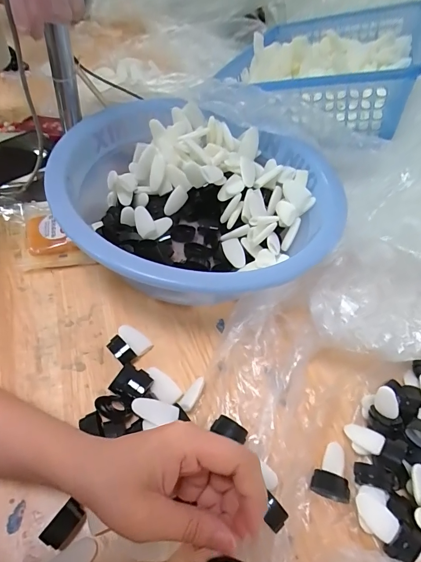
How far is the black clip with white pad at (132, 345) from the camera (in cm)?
38.4
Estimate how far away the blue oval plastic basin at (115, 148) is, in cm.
45.1
